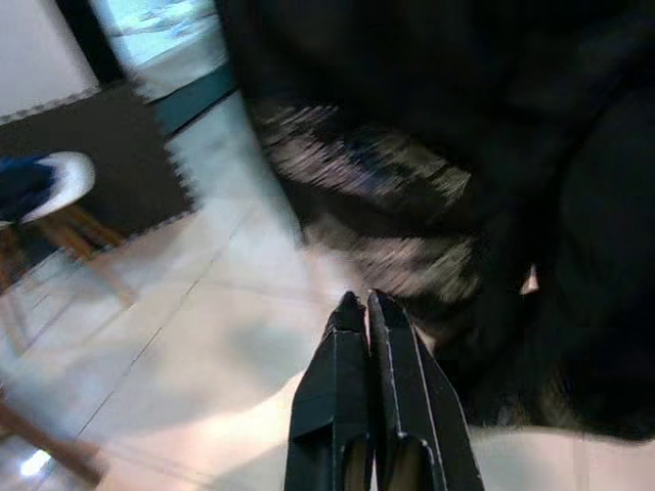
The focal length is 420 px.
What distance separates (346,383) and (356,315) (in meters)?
0.026

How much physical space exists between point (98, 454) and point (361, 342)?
3.595 ft

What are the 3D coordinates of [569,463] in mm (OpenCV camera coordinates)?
(459, 423, 799)

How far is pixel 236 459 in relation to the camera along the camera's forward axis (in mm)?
879

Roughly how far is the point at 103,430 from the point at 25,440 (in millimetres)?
187

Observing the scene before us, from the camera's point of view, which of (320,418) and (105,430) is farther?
(105,430)

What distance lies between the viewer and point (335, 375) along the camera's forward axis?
7.1 cm

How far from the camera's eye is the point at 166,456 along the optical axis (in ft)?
2.971

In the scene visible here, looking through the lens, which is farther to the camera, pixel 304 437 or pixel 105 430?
pixel 105 430

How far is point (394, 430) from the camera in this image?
0.067 meters

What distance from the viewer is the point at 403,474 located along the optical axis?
0.221 ft

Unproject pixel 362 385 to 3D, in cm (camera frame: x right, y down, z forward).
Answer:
(0.6, 2.4, 7.2)

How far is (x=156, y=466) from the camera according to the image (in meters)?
0.895

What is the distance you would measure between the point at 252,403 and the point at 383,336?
0.952 m

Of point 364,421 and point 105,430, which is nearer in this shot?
point 364,421

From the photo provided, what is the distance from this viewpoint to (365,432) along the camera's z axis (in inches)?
2.55

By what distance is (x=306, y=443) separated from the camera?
66mm

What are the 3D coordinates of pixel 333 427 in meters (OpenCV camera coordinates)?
(0.000, 0.028, 0.063)

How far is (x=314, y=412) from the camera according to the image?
67mm

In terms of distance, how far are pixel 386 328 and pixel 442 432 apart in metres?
0.021
